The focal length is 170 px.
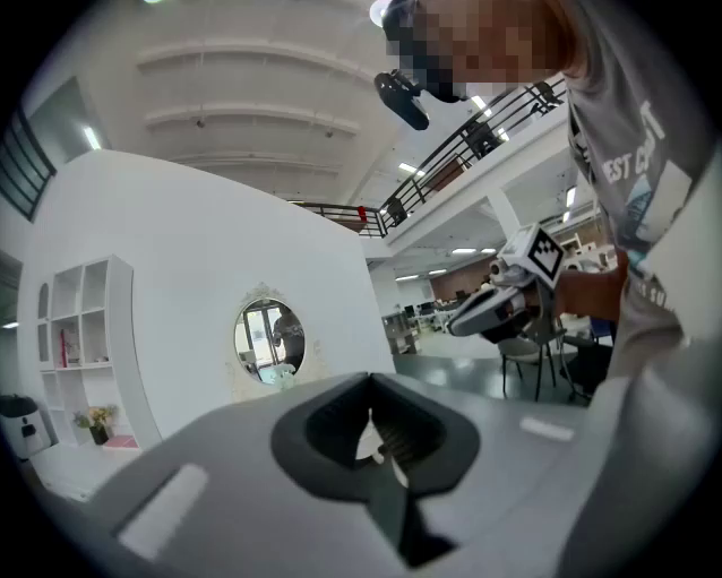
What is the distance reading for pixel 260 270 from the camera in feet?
3.700

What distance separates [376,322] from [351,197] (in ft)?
16.974

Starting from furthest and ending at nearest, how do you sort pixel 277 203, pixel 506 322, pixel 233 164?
pixel 233 164
pixel 277 203
pixel 506 322

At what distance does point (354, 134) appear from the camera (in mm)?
3934

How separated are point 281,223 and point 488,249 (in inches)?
252.36

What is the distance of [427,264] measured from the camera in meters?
5.653

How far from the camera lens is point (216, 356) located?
855 mm

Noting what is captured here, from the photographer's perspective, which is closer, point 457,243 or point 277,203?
point 277,203

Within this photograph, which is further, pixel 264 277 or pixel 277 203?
pixel 277 203

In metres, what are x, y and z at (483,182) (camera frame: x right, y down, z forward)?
(1.834, -1.602, 1.984)

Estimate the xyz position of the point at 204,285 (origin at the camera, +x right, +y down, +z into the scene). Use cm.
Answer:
(-104.4, -2.2, 91.1)

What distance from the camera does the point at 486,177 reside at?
192.7cm

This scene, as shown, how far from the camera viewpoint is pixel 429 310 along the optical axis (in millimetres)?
6725

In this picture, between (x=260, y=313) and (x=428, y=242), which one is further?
(x=428, y=242)

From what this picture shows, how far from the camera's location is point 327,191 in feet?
19.677

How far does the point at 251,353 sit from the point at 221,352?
7.81 inches

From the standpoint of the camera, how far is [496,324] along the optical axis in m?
0.200

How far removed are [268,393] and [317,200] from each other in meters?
6.757

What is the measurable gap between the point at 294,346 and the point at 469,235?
4.887 m

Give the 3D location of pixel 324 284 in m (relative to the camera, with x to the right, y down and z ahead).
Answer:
(-0.296, -0.036, 1.358)

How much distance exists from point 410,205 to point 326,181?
3.558 metres

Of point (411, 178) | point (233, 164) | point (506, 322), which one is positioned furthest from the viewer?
point (233, 164)

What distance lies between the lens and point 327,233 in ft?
4.947
